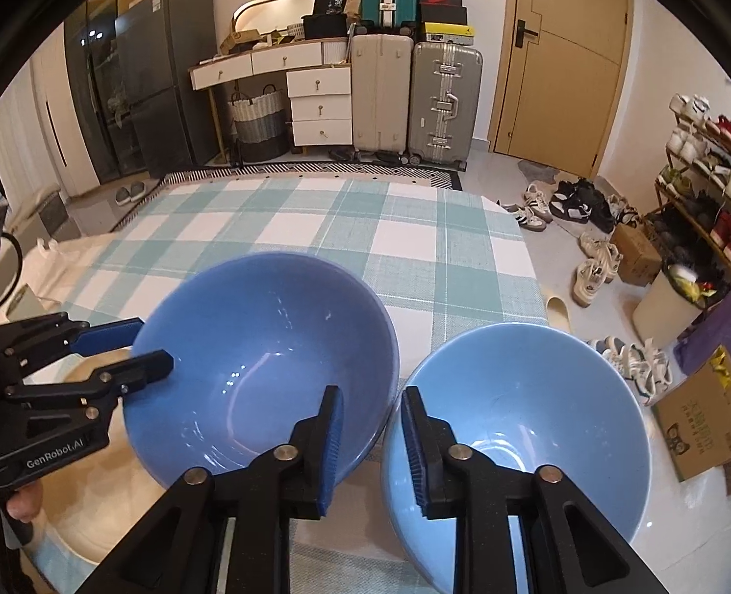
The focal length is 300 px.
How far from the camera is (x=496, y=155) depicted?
2107mm

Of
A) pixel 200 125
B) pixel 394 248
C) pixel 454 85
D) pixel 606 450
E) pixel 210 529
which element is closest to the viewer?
pixel 210 529

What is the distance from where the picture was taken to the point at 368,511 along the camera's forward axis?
18.8 cm

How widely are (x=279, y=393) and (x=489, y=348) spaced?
0.522 feet

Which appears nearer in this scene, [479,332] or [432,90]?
[479,332]

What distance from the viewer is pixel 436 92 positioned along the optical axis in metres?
1.42

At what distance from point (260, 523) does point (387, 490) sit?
0.280ft

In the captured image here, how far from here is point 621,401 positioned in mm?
149

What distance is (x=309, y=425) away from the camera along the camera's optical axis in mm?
97

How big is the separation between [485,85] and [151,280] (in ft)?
8.15

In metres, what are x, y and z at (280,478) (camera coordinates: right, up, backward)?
(-0.024, -0.050, -0.070)

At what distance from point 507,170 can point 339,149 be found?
121.1 cm

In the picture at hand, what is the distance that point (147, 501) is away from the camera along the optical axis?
0.534 ft

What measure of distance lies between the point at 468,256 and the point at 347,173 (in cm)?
148.4

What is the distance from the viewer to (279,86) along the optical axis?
1716 millimetres

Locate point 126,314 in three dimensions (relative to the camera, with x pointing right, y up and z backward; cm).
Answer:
(-33.5, -1.6, -32.2)

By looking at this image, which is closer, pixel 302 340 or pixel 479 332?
pixel 479 332

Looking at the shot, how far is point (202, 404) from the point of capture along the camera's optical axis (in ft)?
0.65

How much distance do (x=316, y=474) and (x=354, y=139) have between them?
6.500 feet

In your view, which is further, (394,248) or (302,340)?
(394,248)

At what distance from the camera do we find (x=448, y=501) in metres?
0.06

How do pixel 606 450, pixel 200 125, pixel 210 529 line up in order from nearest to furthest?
pixel 210 529 → pixel 606 450 → pixel 200 125

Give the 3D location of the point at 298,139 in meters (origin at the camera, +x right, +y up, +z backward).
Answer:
(-0.450, 1.072, -1.800)
